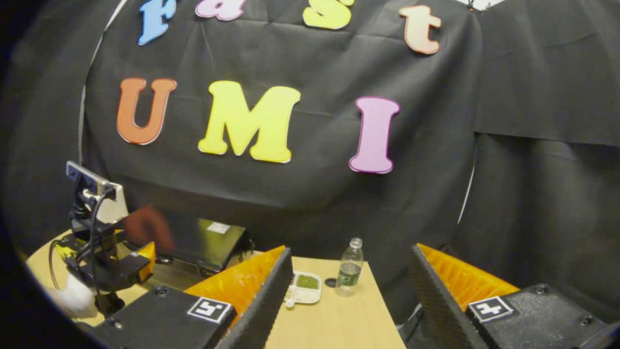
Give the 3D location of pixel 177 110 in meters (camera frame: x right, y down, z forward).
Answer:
(-0.512, -0.254, 0.773)

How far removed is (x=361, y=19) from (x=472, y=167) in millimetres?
821

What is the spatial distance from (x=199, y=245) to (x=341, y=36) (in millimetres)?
881

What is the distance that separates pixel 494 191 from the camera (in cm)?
67.5

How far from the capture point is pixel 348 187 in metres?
0.842

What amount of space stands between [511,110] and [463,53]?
0.371m

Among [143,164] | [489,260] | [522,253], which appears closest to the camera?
[522,253]

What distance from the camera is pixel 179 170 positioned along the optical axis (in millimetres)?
804

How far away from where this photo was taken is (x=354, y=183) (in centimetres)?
83.9

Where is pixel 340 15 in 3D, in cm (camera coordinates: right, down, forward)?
(9.0, -69.2, 72.7)

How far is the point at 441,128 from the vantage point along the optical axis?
2.622 feet

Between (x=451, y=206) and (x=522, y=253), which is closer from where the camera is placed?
(x=522, y=253)

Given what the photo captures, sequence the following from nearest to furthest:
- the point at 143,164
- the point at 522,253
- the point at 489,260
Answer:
the point at 522,253
the point at 489,260
the point at 143,164

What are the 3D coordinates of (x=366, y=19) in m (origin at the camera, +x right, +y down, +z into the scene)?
(0.195, -0.683, 0.732)

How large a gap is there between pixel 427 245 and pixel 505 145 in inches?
21.97

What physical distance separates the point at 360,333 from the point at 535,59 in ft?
3.599

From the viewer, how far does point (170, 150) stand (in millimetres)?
789

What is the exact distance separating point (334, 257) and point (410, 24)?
110.5 centimetres

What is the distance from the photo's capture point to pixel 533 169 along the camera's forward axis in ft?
1.657

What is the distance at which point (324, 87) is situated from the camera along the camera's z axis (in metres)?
0.790

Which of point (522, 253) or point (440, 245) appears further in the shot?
point (440, 245)

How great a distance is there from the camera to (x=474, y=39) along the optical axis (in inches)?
27.99
